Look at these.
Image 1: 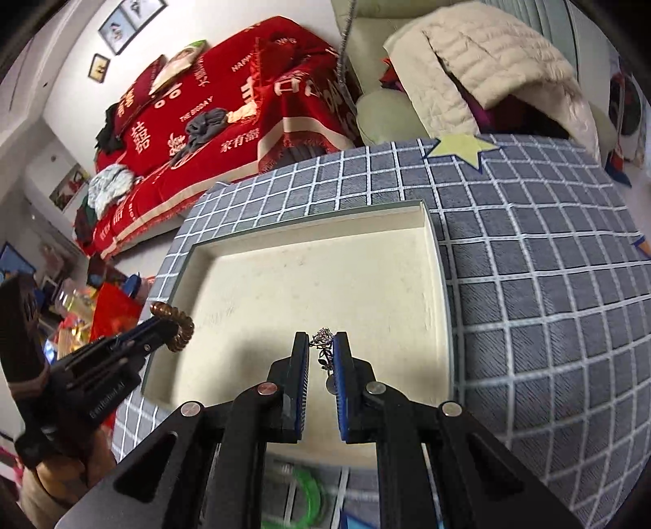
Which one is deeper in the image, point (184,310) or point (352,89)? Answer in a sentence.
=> For point (352,89) versus point (184,310), the deeper object is point (352,89).
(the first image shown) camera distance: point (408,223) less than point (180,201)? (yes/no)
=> Yes.
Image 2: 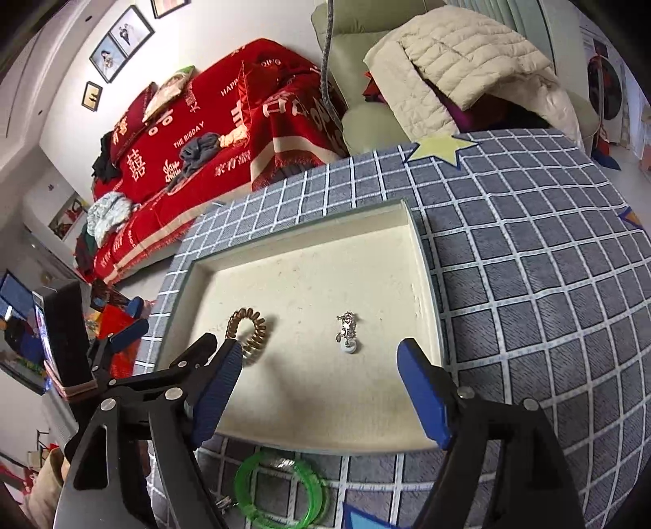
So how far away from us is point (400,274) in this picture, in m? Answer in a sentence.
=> In this image, the depth of point (400,274) is roughly 0.215m.
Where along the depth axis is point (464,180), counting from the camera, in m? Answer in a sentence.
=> From the lens, point (464,180) is about 0.246m away.
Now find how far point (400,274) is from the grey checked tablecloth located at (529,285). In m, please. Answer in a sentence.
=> In the real scene, the grey checked tablecloth located at (529,285) and point (400,274) are separated by 0.120m, point to point.
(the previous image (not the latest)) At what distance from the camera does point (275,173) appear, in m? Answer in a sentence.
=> By my estimate, point (275,173) is 0.388m from the camera.
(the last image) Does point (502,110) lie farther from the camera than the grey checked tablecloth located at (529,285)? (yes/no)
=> Yes.
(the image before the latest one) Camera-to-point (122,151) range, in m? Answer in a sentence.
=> The distance from the camera to point (122,151) is 1.486m.
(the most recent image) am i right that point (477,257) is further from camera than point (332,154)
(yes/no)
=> No.
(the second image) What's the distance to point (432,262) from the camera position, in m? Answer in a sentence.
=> The image puts point (432,262) at a depth of 0.209m.
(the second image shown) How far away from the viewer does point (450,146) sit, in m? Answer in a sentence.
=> Along the camera's viewing axis, point (450,146) is 0.290m out.
